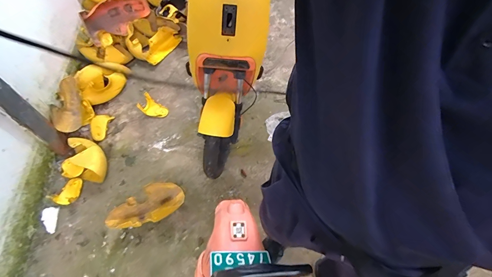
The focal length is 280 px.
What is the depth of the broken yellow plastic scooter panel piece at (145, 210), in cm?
135.0
